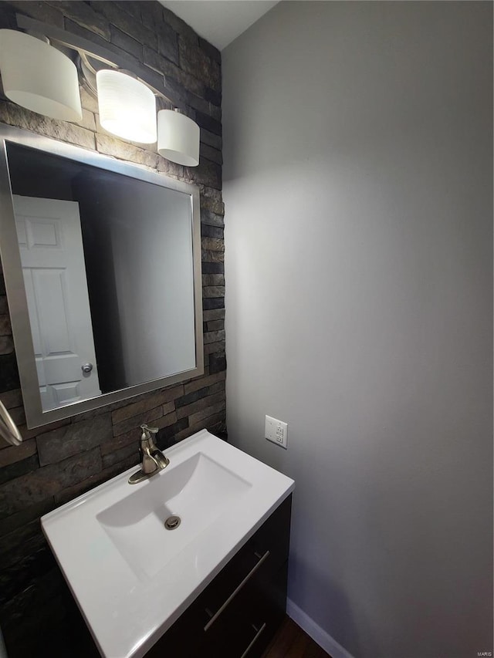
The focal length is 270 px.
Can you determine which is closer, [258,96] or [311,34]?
[311,34]

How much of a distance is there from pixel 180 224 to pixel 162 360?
56cm

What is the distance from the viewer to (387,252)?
781mm

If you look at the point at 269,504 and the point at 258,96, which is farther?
the point at 258,96

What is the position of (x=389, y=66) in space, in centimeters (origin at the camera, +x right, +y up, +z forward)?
(38, 71, 72)

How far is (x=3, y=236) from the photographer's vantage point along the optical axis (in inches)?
26.7

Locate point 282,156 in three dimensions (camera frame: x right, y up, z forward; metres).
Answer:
(0.13, 0.63, 0.97)

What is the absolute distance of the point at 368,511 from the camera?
0.92m

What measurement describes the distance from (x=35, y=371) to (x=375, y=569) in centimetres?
127

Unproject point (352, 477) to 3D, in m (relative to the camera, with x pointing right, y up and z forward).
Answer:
(0.37, -0.52, 0.94)

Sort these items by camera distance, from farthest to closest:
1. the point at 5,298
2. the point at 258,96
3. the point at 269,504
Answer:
the point at 258,96 > the point at 269,504 > the point at 5,298

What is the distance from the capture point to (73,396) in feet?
2.72

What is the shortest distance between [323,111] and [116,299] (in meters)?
0.92

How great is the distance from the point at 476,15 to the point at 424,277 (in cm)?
58

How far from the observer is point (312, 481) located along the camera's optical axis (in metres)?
1.06

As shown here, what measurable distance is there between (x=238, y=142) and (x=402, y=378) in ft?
3.56

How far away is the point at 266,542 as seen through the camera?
2.85 ft

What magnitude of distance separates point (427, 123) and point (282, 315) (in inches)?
26.8

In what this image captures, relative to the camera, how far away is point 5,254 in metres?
0.68

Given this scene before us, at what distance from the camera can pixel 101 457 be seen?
92 centimetres

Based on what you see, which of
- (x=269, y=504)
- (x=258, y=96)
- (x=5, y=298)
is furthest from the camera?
(x=258, y=96)

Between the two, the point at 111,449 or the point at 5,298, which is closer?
the point at 5,298

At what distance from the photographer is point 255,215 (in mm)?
1077
